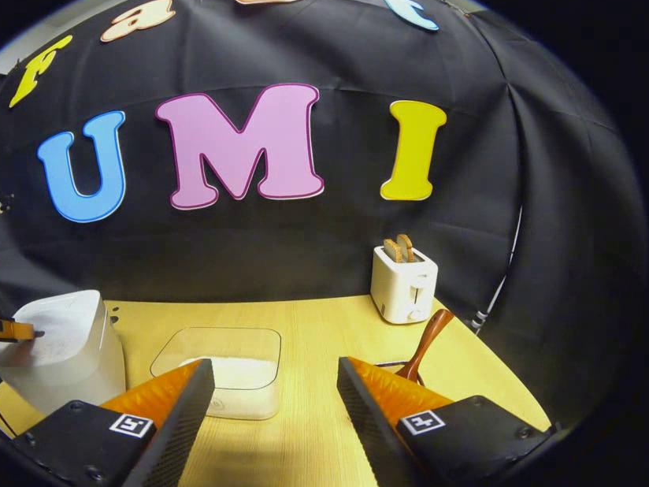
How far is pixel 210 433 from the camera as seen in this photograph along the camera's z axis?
0.825 ft

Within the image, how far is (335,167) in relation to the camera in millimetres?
565

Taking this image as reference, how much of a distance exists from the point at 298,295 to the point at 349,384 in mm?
606

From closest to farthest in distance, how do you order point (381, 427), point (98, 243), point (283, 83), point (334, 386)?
point (381, 427)
point (334, 386)
point (283, 83)
point (98, 243)

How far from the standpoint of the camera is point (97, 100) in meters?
0.325

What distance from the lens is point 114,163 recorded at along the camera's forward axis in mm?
417

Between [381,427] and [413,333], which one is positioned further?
[413,333]

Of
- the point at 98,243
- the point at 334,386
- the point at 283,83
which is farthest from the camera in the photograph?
the point at 98,243

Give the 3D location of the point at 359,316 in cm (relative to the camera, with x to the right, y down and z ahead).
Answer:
(9.9, 21.4, 64.1)

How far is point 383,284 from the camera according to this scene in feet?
2.057

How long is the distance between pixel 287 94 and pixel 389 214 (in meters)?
0.418

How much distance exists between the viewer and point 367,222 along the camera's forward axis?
2.147 feet

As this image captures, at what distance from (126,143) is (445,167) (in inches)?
31.87

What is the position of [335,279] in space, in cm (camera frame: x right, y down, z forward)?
(3.4, 11.4, 71.3)

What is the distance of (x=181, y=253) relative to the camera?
57.7 centimetres

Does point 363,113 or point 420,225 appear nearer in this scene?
point 363,113

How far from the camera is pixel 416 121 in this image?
53.8 centimetres

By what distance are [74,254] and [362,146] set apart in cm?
88.3

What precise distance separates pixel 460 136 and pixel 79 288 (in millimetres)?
1282

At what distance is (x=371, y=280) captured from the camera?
0.745 meters

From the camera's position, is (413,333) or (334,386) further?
(413,333)

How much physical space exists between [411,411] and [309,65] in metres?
0.638

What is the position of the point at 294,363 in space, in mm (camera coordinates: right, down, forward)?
(-49, 273, 456)
